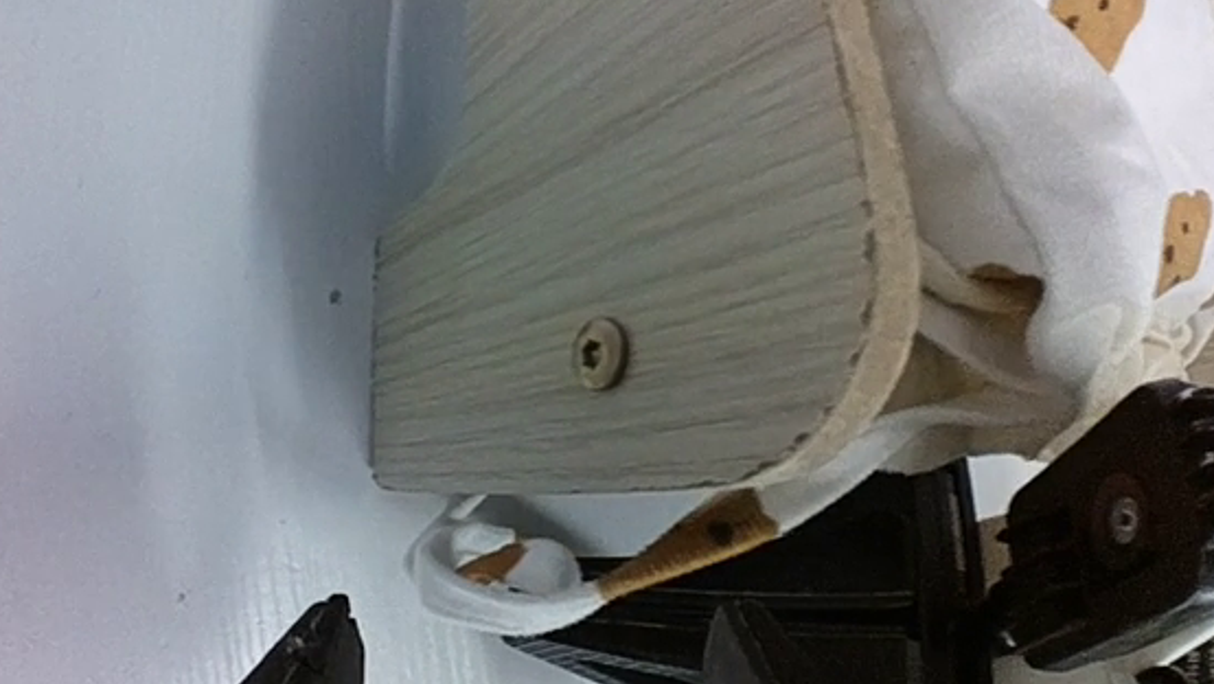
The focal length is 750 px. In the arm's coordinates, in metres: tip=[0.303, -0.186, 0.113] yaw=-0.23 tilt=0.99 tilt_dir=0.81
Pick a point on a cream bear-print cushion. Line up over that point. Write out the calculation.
Cream bear-print cushion: pixel (1044, 75)
Going straight down, the gripper lands at: (287, 582)
Error right in the image ~ 0.060 m
Error up in the image ~ 0.085 m
Image right, in the arm's axes = (cos(yaw), sin(yaw)) = (cos(-0.23), sin(-0.23)) = (0.974, -0.228)
Image up, in the arm's axes = (-sin(yaw), cos(yaw)) = (0.228, 0.974)
Move = error right * image right + error up * image up = 0.060 * (0.974, -0.228) + 0.085 * (0.228, 0.974) = (0.078, 0.069) m
New position = tip + move = (0.303, -0.186) + (0.078, 0.069) = (0.381, -0.117) m
Distance to move = sqrt(0.078**2 + 0.069**2) = 0.104 m
Lined up before moving (within 0.02 m)? 0.104 >= 0.02, so no
